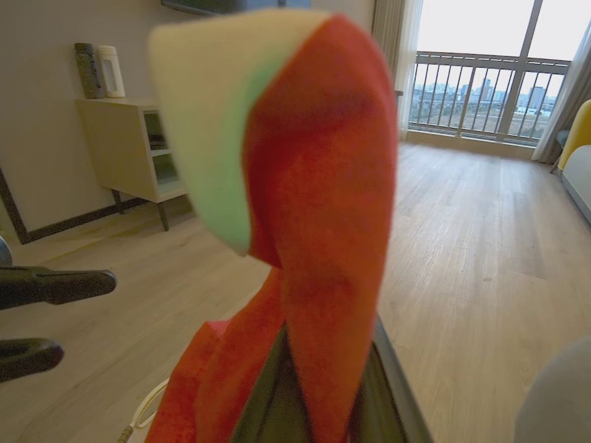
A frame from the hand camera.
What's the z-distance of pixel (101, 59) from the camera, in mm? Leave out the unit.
1330

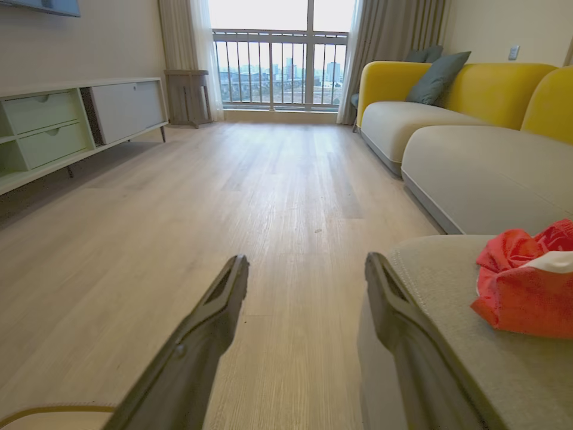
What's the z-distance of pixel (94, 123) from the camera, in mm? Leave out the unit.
1714

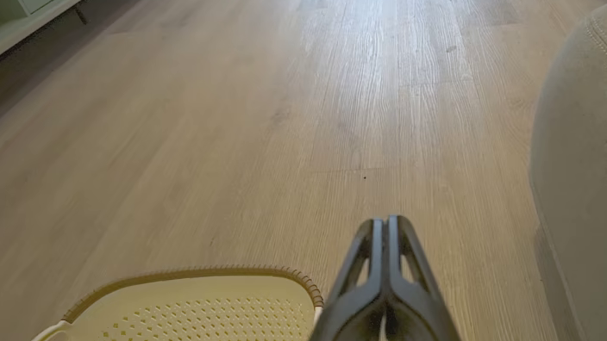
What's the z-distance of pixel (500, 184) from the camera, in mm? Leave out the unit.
694

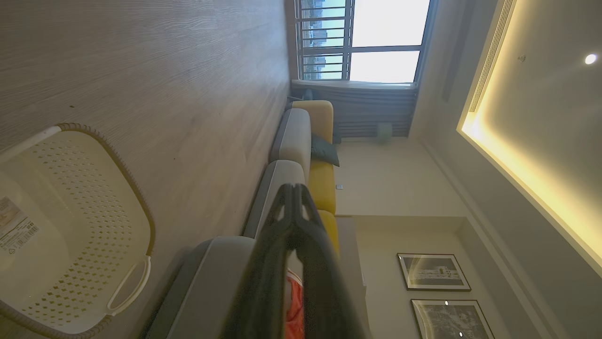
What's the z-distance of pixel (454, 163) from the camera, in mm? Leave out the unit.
3553

